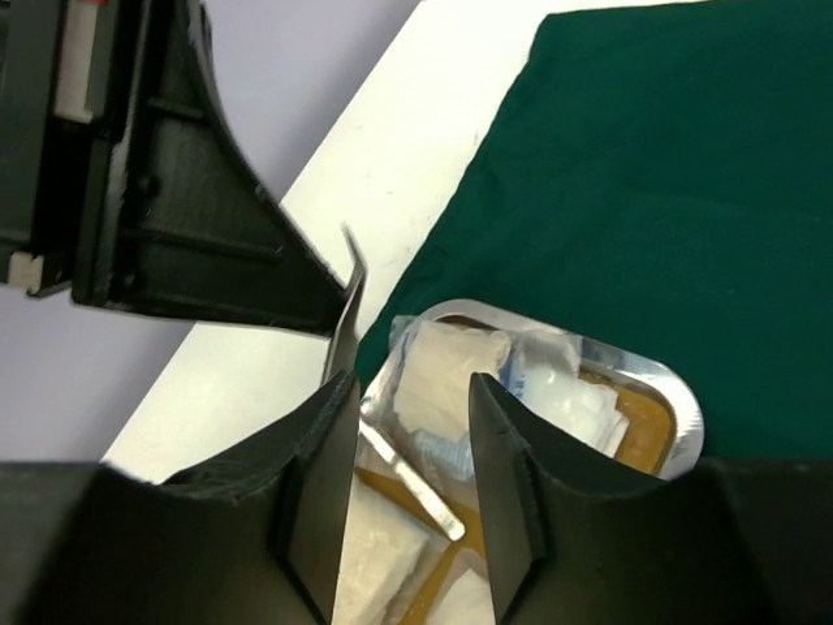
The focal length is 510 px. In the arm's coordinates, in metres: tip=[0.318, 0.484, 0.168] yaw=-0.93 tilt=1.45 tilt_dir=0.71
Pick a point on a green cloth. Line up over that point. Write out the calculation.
Green cloth: at (641, 207)
Spot straight below the gripper: (556, 489)
Error right in the picture: about 0.079 m
Error up in the picture: about 0.162 m
Picture right, in the arm's axes = (cos(yaw), sin(yaw)) = (cos(-0.93), sin(-0.93)) = (0.598, -0.802)
Picture up, in the arm's axes = (-sin(yaw), cos(yaw)) = (0.802, 0.598)
Move = error right * picture right + error up * picture up = 0.079 * (0.598, -0.802) + 0.162 * (0.802, 0.598) = (0.177, 0.034) m
Target = tip + move = (0.318, 0.484) + (0.177, 0.034) = (0.495, 0.518) m
Length of the move = sqrt(0.177^2 + 0.034^2) = 0.180 m
Lined up before the move (within 0.02 m)? 0.180 >= 0.02, so no
